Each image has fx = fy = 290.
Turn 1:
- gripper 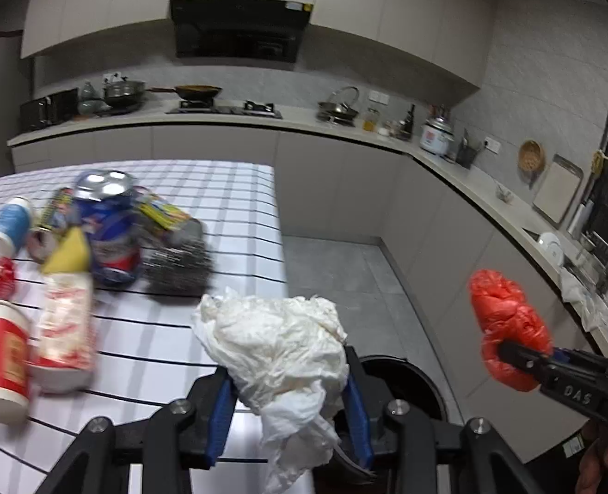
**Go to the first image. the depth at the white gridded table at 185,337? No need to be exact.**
Roughly 217 mm.

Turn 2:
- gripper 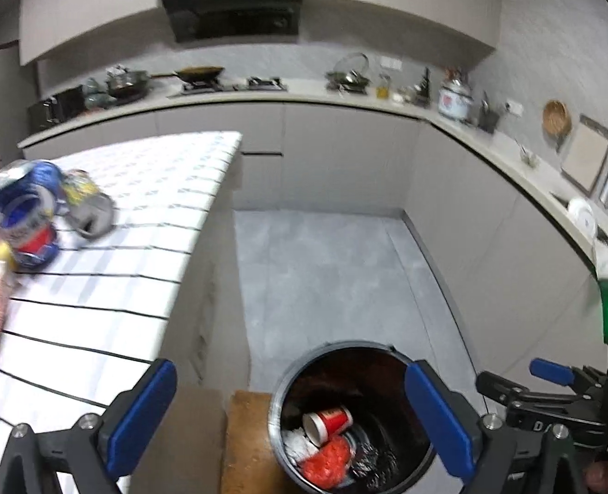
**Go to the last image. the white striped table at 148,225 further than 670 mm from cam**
no

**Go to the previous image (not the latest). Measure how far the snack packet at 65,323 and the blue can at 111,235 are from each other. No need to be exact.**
Best guess: 87 mm.

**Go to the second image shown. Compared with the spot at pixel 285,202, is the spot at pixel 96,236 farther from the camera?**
no

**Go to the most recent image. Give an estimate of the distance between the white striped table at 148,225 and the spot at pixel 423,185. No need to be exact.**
The distance is about 1671 mm.

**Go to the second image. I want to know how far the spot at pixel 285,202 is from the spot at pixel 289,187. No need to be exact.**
Just about 128 mm.

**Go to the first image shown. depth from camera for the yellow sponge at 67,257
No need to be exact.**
Estimated at 231 mm.

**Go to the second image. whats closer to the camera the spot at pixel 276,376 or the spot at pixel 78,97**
Looks like the spot at pixel 276,376.

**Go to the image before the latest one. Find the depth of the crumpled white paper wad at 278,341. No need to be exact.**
I'd estimate 93 mm.

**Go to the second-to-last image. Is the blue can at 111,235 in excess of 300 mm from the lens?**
no

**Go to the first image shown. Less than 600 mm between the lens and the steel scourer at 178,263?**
yes

